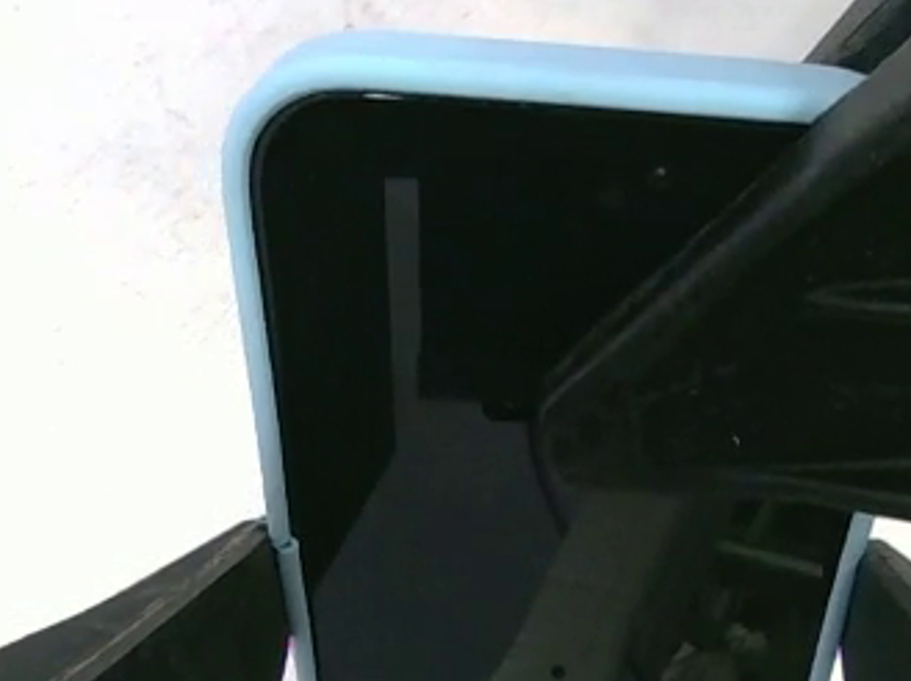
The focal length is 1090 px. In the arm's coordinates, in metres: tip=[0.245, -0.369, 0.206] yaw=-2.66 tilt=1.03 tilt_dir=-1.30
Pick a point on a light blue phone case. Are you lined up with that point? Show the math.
Light blue phone case: pixel (344, 62)
Where the gripper would land, going straight down: (564, 558)
Gap right in the picture ≈ -0.034 m
Gap up in the picture ≈ 0.047 m
Picture right, in the arm's axes = (cos(yaw), sin(yaw)) = (cos(-2.66), sin(-2.66)) = (-0.886, -0.463)
Picture up, in the arm's axes = (-sin(yaw), cos(yaw)) = (0.463, -0.886)
Move = gap right * picture right + gap up * picture up = -0.034 * (-0.886, -0.463) + 0.047 * (0.463, -0.886) = (0.052, -0.026) m
Goal = tip + move = (0.245, -0.369) + (0.052, -0.026) = (0.297, -0.395) m
Length of the move = sqrt(0.052^2 + (-0.026)^2) = 0.058 m
Lined up (within 0.02 m)? 0.058 >= 0.02, so no
